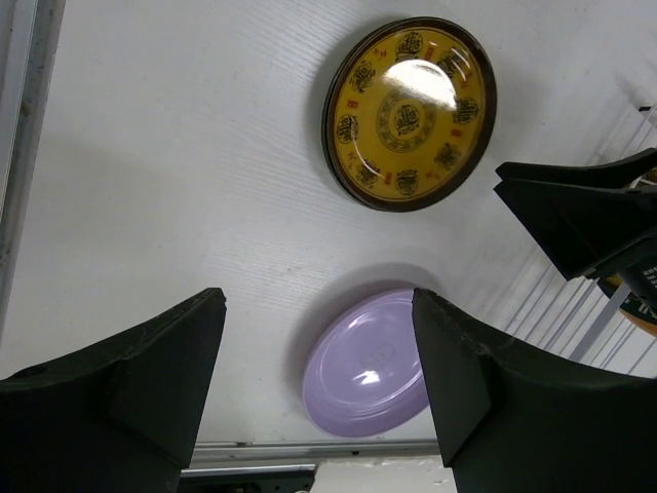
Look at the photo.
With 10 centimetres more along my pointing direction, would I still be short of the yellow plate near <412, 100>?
Yes
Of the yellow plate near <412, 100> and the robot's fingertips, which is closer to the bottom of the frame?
The robot's fingertips are nearer the bottom of the frame than the yellow plate near <412, 100>.
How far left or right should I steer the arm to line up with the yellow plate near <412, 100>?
From here, 7.2 centimetres to the right.
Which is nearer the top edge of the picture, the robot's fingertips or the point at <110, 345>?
The robot's fingertips are nearer the top of the picture than the point at <110, 345>.
